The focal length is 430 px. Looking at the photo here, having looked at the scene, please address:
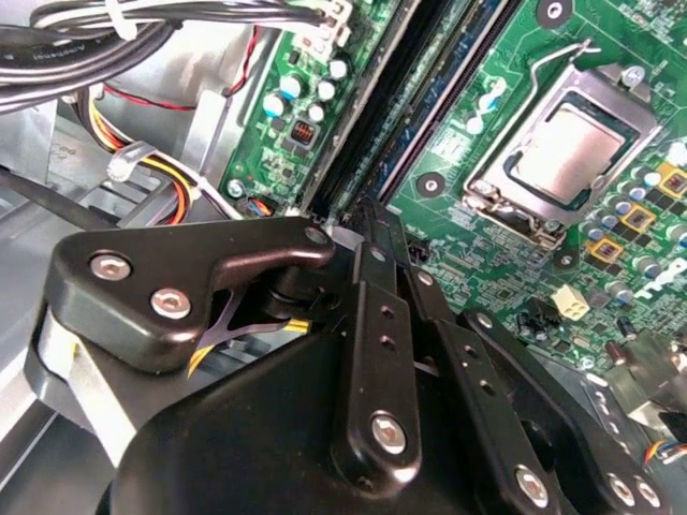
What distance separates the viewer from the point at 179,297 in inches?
3.01

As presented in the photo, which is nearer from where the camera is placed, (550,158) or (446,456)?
(446,456)

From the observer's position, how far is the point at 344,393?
0.071 m

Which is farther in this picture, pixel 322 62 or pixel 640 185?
pixel 640 185

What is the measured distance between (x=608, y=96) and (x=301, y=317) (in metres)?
0.138

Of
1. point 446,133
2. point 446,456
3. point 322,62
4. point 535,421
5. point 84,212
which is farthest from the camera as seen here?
point 446,133

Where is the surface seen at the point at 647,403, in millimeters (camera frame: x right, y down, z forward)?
(149, 73, 205)

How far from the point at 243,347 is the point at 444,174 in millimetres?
156

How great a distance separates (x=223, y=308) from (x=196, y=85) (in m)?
0.122

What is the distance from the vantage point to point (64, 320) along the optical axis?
72mm

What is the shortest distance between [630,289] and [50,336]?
0.737 feet

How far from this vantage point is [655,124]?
158mm

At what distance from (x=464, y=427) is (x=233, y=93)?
0.506 ft

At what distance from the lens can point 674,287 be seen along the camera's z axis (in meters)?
0.201

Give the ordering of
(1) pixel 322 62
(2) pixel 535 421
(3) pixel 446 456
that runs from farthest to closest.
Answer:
(1) pixel 322 62 > (2) pixel 535 421 > (3) pixel 446 456

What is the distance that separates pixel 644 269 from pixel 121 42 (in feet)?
0.719

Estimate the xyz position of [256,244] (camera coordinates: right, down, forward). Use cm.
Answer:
(-2.1, -0.2, 10.2)

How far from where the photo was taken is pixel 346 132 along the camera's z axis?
0.508 ft

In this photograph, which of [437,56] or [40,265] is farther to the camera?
[437,56]

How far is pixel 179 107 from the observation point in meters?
0.184

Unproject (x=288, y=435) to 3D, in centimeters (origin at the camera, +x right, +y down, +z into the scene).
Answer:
(-0.8, 2.8, 6.5)

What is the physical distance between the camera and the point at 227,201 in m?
0.190

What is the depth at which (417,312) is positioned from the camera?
0.113 m
